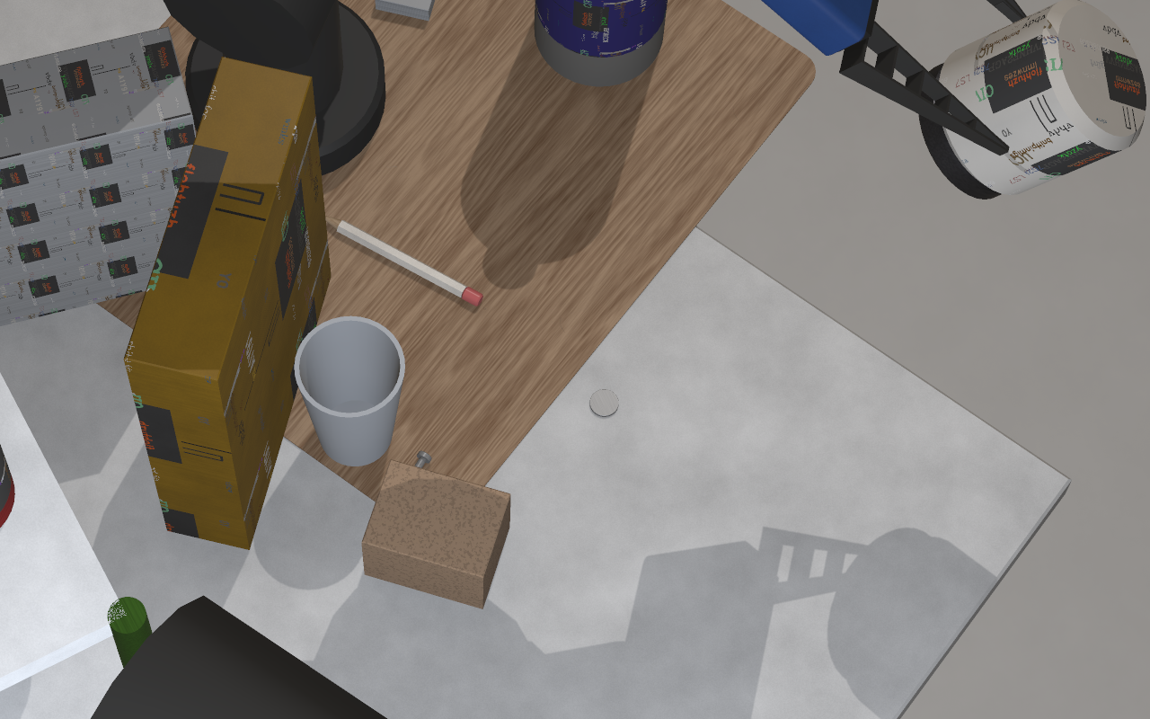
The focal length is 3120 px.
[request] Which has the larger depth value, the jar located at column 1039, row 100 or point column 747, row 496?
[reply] Point column 747, row 496.
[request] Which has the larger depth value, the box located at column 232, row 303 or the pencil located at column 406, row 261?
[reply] The pencil.
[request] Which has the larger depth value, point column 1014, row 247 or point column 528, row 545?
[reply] Point column 1014, row 247.
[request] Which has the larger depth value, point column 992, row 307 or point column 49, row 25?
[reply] Point column 992, row 307.
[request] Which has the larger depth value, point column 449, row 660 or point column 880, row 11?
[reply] Point column 880, row 11.
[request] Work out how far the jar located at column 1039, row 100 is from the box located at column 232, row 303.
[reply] 0.46 m.
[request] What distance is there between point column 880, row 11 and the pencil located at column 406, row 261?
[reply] 1.08 m.
